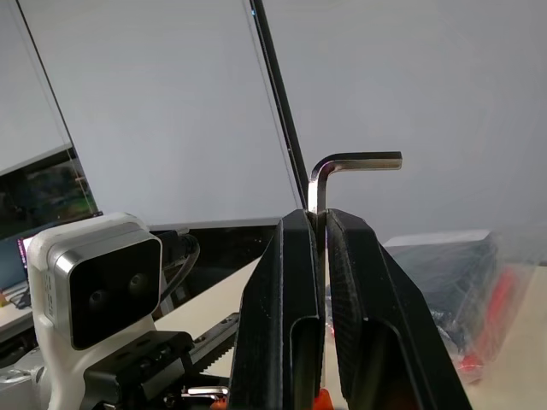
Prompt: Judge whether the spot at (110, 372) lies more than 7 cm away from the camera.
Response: yes

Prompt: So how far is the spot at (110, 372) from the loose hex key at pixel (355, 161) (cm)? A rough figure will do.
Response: about 12 cm

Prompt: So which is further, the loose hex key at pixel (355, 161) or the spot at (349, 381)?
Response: the loose hex key at pixel (355, 161)

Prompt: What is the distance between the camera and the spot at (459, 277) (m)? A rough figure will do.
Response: about 0.40 m

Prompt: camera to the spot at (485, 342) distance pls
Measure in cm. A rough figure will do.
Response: about 34 cm

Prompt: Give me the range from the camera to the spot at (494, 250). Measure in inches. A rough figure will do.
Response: about 18 in

